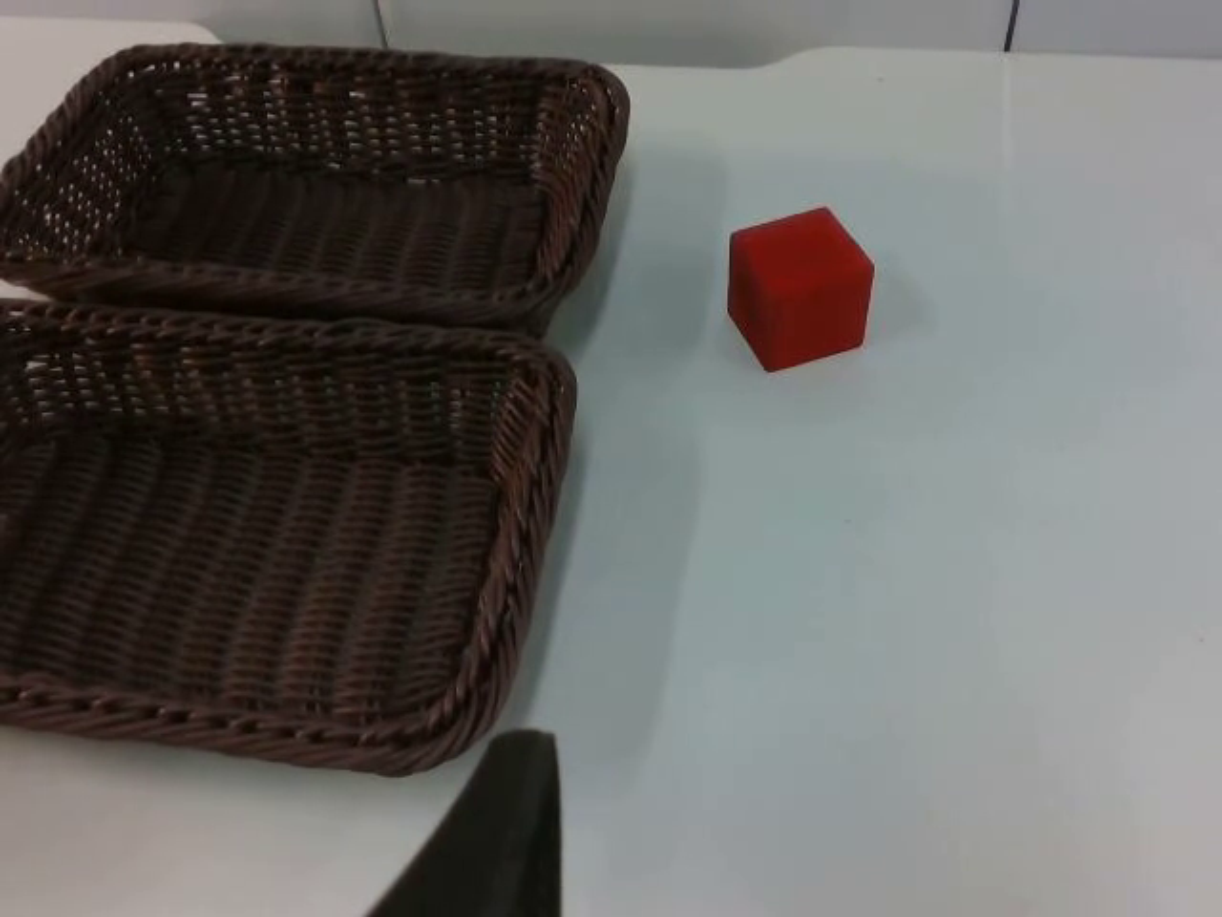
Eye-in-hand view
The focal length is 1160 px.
Prompt: What would you say the width of the red cube is, in mm? Digits only.
Response: 73

Prompt: Based on this photo, what's the distance between the table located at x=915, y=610 and the red cube located at x=800, y=285, in mm? Digits only.
Response: 152

Prompt: If I'm looking through this camera, how far away is the table, in mm? Digits only.
Response: 451

